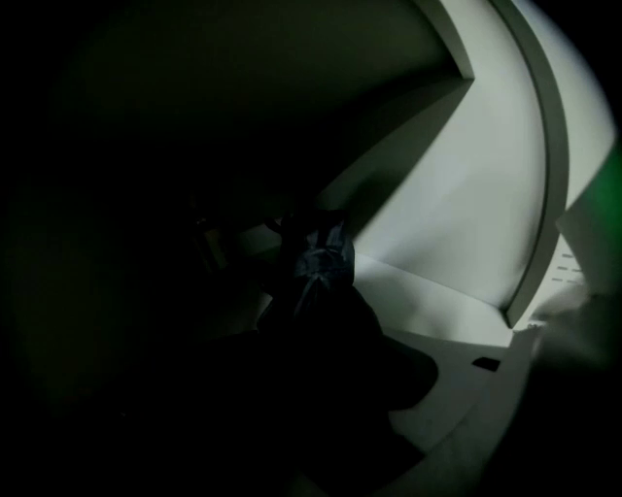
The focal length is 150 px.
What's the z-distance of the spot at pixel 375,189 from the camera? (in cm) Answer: 16.6 cm
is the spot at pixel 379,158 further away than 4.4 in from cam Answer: yes
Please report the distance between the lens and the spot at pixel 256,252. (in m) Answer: 0.329 m
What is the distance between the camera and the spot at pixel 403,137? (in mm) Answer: 107 mm
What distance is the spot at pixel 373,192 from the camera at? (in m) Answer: 0.170 m
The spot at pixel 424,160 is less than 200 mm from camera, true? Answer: yes
